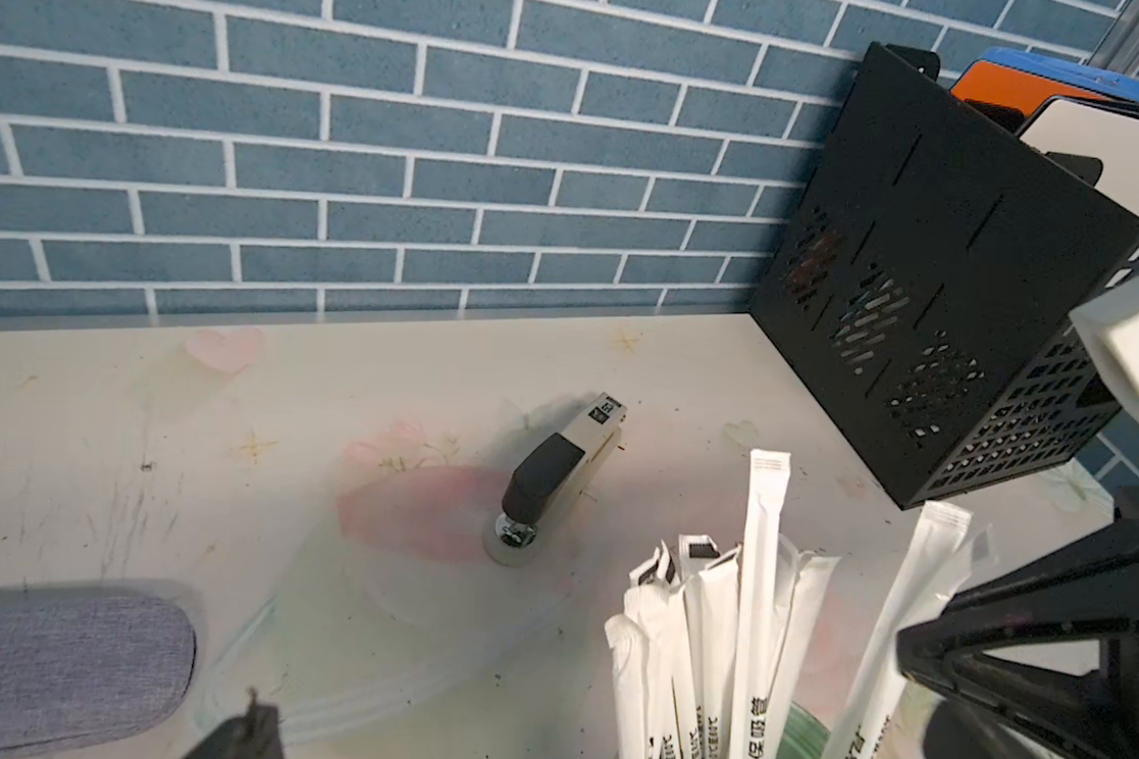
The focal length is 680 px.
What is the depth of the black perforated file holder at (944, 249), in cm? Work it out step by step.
Physical size ≈ 27.4 cm
Opposite edges: (877, 478), (1030, 149)
Apparent size = √((1030 − 877)² + (478 − 149)²) = 363 px
Distance = focal length × physical size / apparent size = 680 × 27.4 / 363 = 51.3 cm
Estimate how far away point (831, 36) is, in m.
0.578
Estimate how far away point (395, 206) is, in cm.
53.8
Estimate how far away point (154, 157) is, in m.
0.455
